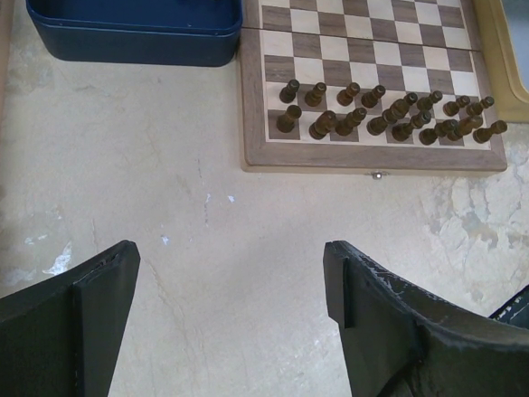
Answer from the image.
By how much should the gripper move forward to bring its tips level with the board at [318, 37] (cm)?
approx. 30.5 cm
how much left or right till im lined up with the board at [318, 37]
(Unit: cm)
right 7.3 cm
